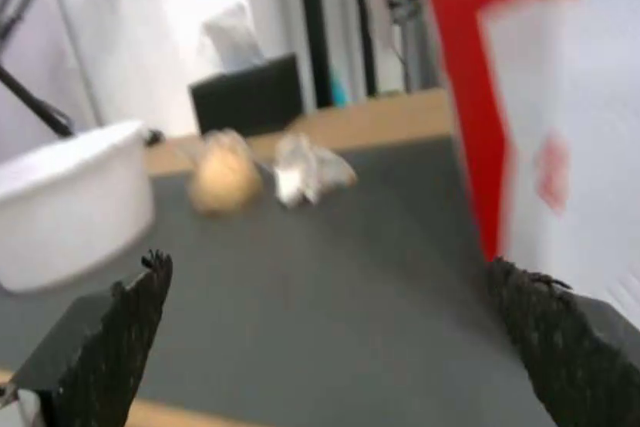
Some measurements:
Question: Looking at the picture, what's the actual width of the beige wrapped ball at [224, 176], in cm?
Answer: Approximately 8.1cm.

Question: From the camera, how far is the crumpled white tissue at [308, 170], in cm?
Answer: 42.2cm.

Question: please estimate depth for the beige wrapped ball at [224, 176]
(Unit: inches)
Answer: Close to 17.6in.

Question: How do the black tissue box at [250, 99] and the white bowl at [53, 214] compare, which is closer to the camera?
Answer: It's the white bowl.

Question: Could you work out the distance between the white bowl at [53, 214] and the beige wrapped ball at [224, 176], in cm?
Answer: roughly 18.2cm

